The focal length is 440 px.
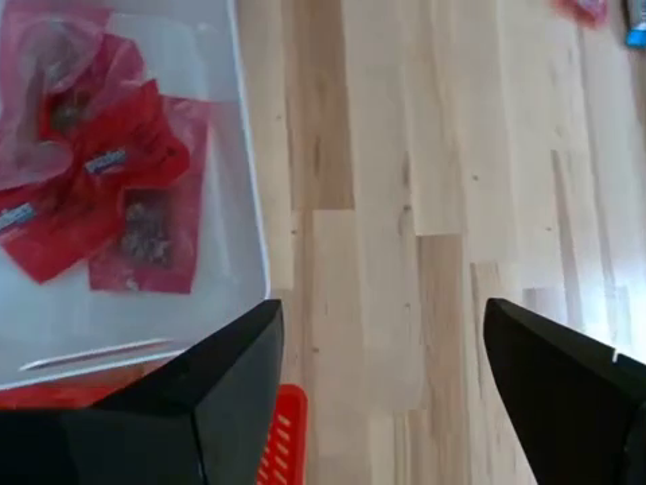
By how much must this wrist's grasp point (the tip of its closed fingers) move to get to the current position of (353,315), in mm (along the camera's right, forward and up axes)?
(3, 176, -29)

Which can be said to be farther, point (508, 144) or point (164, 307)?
point (508, 144)

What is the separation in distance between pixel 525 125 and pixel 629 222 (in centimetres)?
13.4

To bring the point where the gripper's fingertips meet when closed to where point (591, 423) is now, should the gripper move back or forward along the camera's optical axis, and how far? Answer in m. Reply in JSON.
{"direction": "back", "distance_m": 0.044}

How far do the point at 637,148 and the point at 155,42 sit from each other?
1.329 feet

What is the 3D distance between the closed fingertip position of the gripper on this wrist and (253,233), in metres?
0.174

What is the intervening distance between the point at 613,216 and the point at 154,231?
0.365 m

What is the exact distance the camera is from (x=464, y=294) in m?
0.311

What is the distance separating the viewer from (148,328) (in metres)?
0.244

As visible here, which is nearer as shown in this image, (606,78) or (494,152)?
(494,152)

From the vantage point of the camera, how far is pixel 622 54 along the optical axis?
0.385 metres

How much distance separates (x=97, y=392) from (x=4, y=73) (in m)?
0.162

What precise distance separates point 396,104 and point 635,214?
0.811ft

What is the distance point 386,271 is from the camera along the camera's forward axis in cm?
29.5

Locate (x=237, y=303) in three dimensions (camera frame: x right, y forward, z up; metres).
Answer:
(-0.050, 0.263, -0.036)

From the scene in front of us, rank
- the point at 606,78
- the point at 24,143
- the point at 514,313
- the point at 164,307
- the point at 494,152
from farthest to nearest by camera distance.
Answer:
1. the point at 606,78
2. the point at 494,152
3. the point at 164,307
4. the point at 24,143
5. the point at 514,313

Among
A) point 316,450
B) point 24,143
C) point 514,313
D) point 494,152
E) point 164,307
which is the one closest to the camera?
point 514,313

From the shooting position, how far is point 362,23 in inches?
12.09

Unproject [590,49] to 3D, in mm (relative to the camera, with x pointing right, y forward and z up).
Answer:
(239, 373, 173)

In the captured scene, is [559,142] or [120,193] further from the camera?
[559,142]

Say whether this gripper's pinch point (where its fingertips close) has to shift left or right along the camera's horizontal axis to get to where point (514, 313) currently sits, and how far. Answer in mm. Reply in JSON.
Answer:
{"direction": "right", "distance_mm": 24}

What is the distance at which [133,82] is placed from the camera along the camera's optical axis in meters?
0.241

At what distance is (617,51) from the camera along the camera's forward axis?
38.4 cm

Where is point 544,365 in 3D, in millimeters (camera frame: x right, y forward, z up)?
(40, 76, -22)

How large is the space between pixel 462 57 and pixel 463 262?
0.521 ft

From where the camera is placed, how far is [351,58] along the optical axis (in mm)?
302

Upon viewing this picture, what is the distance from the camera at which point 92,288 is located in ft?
0.778
